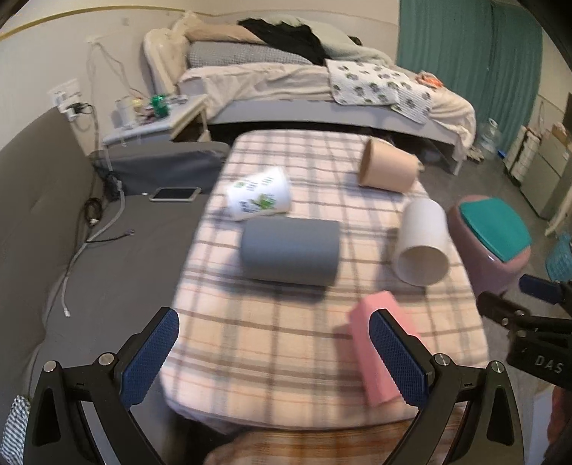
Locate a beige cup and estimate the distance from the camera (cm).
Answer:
[389, 167], 33.8 cm

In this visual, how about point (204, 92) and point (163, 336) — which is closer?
point (163, 336)

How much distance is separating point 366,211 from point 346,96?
3.656ft

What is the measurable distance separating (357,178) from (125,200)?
75.9 cm

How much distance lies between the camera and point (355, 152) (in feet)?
1.603

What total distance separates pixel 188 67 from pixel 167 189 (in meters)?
1.114

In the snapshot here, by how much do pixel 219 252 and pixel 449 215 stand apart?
533mm

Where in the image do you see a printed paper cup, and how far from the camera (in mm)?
[261,196], 296 mm

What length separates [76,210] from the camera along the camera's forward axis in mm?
517

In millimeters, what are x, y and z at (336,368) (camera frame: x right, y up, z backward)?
(51, -132, -195)

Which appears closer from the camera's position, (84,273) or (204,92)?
(84,273)

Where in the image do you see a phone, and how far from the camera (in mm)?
(174, 193), 692 mm

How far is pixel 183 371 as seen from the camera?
0.186 m

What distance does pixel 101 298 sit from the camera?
1.424 ft

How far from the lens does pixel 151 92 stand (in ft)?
3.536

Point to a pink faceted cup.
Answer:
[372, 348]

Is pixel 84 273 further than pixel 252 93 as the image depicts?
No

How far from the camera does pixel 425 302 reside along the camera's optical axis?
241 millimetres

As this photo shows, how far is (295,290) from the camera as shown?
256 millimetres

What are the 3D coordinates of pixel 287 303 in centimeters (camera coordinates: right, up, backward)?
(0.2, -7.7, -24.5)

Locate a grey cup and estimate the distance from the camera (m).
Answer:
(289, 250), 0.219 m

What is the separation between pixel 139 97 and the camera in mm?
972

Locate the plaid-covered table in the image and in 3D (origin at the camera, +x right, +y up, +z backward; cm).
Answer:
(282, 325), at (-0.3, -9.6, -22.7)
